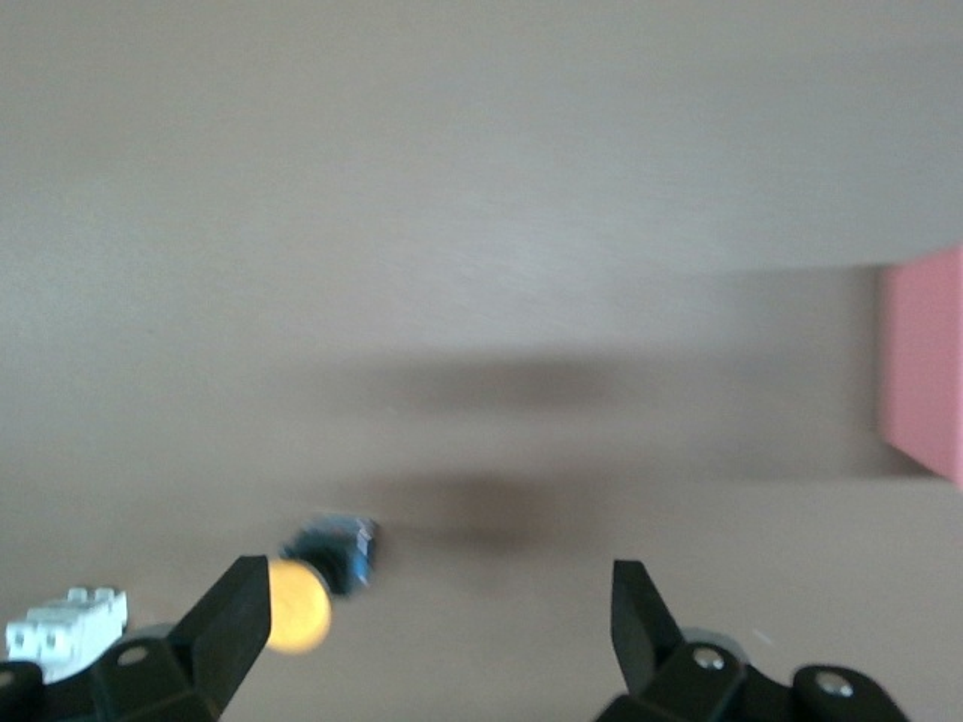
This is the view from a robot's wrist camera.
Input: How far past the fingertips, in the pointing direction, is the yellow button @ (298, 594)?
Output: about 81 mm
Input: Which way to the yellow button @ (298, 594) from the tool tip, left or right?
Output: left
